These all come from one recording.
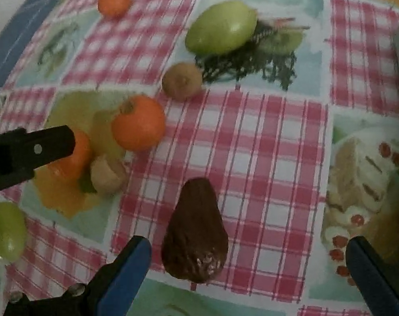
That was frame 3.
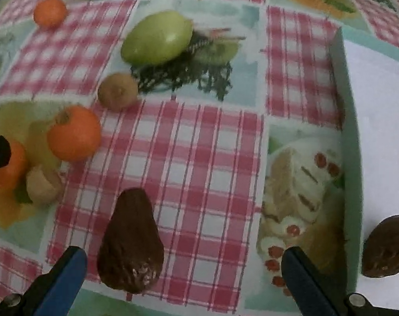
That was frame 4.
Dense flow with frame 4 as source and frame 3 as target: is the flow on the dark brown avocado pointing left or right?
right
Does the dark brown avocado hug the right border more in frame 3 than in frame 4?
yes
